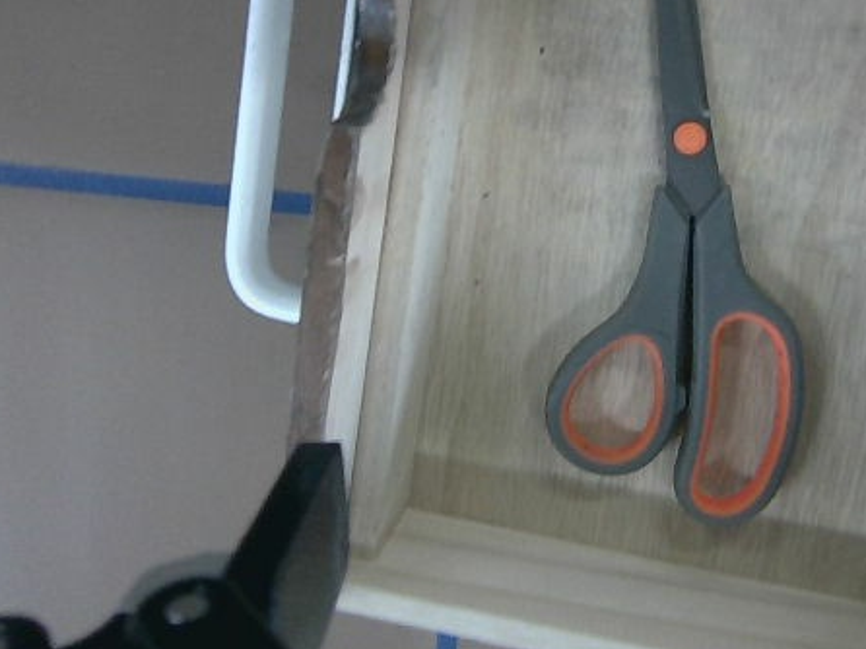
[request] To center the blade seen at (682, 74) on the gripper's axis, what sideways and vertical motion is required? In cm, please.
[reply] Right: 2.8 cm and up: 8.4 cm.
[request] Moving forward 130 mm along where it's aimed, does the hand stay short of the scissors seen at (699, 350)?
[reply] No.
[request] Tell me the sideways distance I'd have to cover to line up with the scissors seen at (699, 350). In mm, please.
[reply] Right: 33 mm.
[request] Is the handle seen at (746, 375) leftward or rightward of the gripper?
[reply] Right.
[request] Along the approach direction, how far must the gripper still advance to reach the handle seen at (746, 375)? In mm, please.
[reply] 108 mm.
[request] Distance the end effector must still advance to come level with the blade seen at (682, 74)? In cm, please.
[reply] 11.1 cm.
